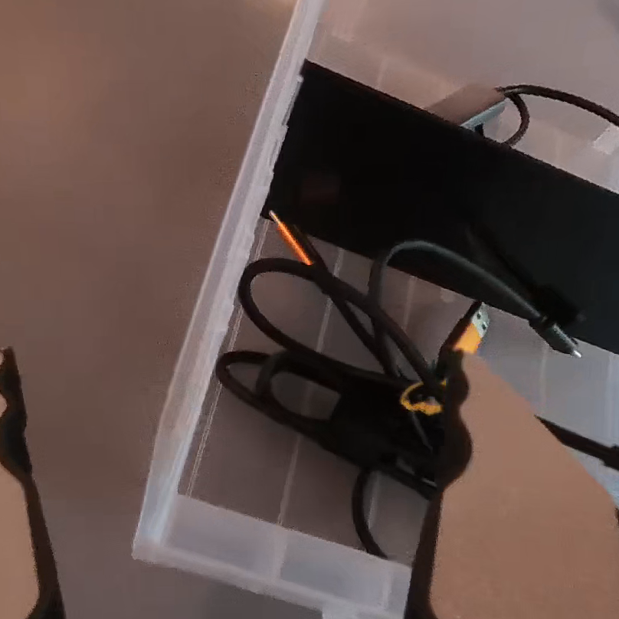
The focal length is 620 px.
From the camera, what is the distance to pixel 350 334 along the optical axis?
0.261m

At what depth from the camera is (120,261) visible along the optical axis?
24.2 cm

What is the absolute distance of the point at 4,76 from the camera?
0.863 feet

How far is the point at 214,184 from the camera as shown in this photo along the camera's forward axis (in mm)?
276

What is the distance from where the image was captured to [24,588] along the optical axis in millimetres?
66

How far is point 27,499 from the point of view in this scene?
82 millimetres

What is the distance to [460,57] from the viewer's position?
35.2cm
